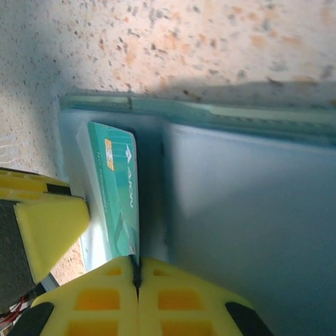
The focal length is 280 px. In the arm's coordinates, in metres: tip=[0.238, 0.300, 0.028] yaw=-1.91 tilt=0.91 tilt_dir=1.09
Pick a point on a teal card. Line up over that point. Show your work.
Teal card: pixel (120, 185)
Where the gripper would land: (171, 254)
Offset right in the image ≈ -0.022 m
Offset up in the image ≈ 0.023 m
Image right, in the arm's axes = (cos(yaw), sin(yaw)) = (cos(-1.91), sin(-1.91)) = (-0.333, -0.943)
Image up, in the arm's axes = (-sin(yaw), cos(yaw)) = (0.943, -0.333)
Move = offset right × image right + offset up × image up = -0.022 × (-0.333, -0.943) + 0.023 × (0.943, -0.333) = (0.029, 0.013) m
New position = tip + move = (0.238, 0.300) + (0.029, 0.013) = (0.267, 0.313) m
Distance to move = √(0.029² + 0.013²) = 0.032 m
Already lined up (within 0.02 m)? 0.032 ≥ 0.02, so no
